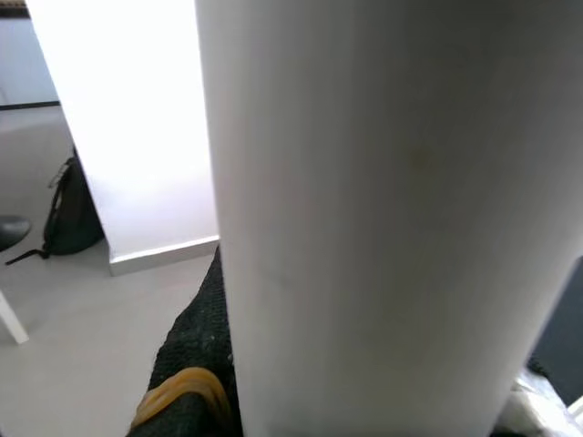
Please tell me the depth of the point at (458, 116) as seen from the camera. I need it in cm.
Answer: 3.8
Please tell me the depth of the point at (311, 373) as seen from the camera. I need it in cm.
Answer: 5.1
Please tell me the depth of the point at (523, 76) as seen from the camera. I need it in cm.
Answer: 3.7
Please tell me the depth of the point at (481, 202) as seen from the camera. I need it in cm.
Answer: 4.1
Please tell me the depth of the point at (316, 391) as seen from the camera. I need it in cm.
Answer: 5.2
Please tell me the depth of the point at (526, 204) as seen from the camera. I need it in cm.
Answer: 4.1
